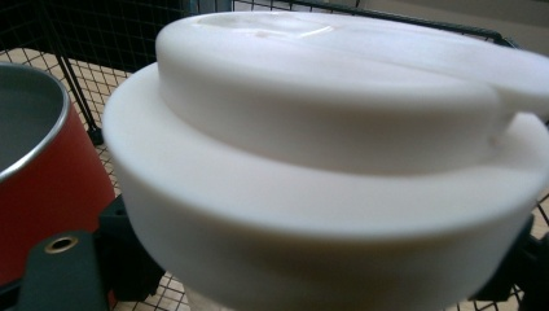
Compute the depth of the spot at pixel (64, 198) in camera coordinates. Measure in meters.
0.105 m
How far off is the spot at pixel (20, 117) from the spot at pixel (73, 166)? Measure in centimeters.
5.9 cm
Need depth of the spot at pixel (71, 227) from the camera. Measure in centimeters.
11.3 cm
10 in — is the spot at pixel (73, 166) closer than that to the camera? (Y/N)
Y
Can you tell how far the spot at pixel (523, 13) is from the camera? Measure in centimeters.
132.3 cm
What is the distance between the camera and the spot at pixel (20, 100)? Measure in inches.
5.2 in
